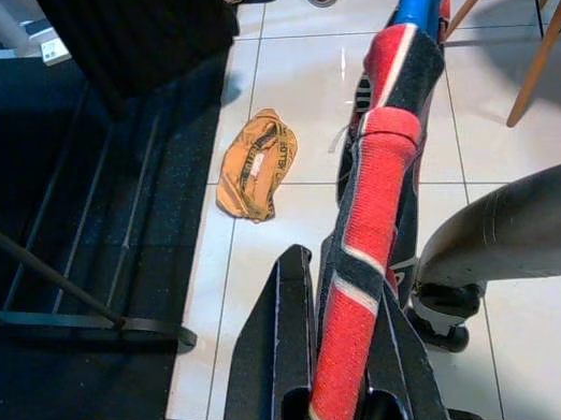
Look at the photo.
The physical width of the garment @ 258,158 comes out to 6 inches.
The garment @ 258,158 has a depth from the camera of 44 inches.
